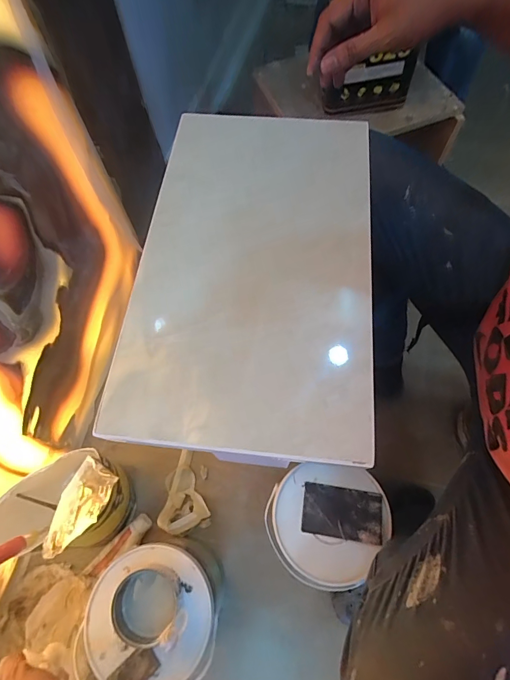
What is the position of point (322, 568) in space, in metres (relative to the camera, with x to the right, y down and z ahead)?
(0.096, 0.325, 0.526)

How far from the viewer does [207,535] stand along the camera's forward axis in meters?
0.732

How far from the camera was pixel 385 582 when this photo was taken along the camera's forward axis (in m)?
0.348

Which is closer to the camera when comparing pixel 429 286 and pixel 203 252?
pixel 203 252

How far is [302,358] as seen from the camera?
0.286 meters

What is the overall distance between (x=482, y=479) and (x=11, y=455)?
69.5 cm

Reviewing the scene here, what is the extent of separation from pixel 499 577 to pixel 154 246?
16.55 inches

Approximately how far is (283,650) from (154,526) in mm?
320

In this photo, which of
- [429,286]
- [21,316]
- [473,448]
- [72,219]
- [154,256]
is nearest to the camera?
[154,256]

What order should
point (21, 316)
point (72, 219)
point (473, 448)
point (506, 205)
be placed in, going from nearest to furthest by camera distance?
point (473, 448) < point (21, 316) < point (72, 219) < point (506, 205)

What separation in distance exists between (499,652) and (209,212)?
16.76 inches

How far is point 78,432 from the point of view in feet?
2.606

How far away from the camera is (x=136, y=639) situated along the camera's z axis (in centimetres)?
46.9

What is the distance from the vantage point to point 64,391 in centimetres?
73.3

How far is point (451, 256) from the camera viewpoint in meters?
0.492

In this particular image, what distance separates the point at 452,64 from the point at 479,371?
0.796 metres

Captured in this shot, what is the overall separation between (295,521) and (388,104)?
790 millimetres

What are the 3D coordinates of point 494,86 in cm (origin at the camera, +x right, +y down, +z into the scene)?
(71.4, -75.9, 110.4)

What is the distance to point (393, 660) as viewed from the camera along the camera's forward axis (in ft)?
0.932

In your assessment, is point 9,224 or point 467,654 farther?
point 9,224

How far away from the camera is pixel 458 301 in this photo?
0.510 metres

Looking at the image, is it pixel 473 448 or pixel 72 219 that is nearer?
pixel 473 448

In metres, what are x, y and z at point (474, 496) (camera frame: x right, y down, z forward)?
(0.242, 0.172, 0.407)
